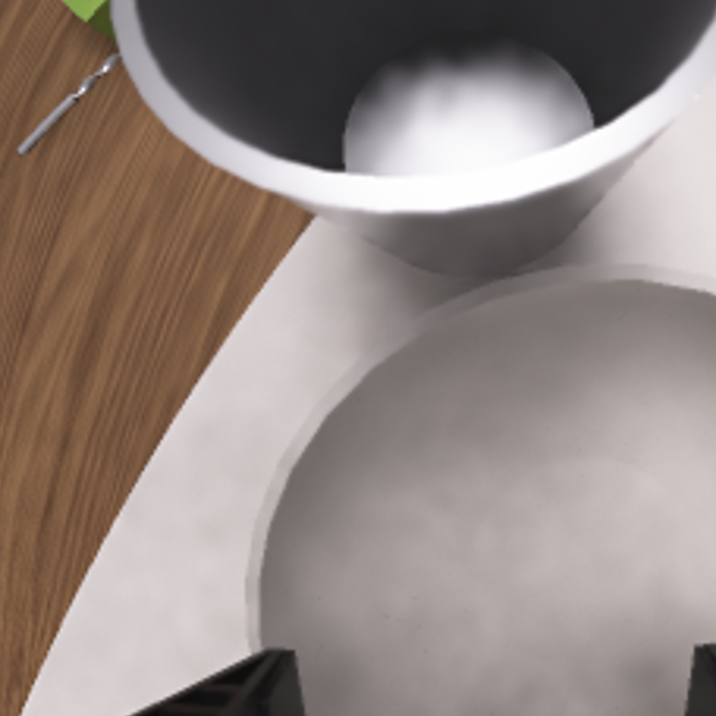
camera depth of the bowl at x=579, y=566 = 16.5 cm
camera depth of the surface at x=152, y=233 = 18.9 cm
camera depth of the surface at x=500, y=635 = 17.1 cm
